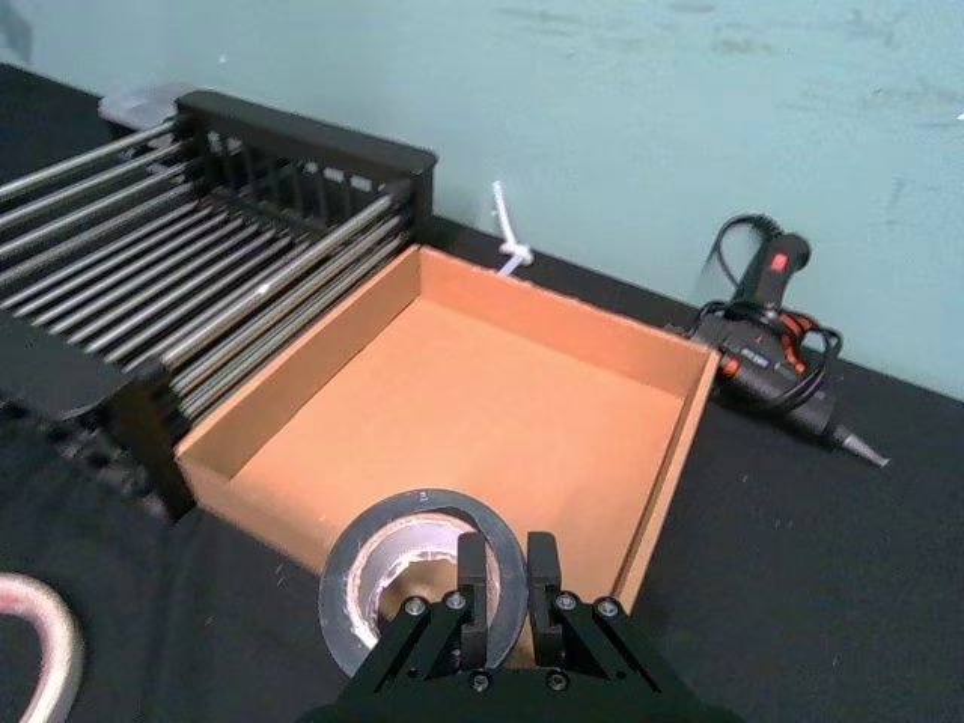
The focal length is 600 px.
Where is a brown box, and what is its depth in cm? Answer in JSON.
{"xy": [476, 383], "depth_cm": 35.3}
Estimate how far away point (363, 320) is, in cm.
35.6
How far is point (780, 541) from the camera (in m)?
0.287
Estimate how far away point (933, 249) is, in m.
0.340
